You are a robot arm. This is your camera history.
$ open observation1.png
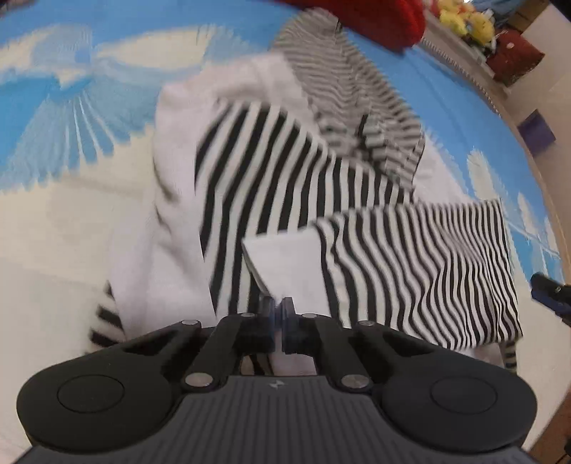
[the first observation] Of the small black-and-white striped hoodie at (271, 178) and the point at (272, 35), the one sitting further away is the point at (272, 35).
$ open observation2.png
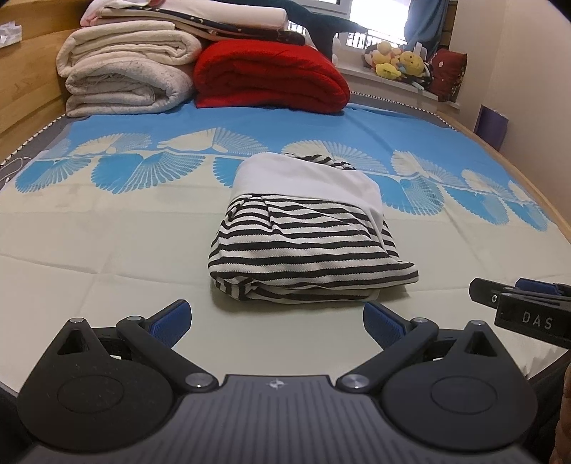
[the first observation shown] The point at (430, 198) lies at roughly 29.8 centimeters from the camera.
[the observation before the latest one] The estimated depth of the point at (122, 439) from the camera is 3.5 centimeters.
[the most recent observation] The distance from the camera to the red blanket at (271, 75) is 80.9 centimeters.
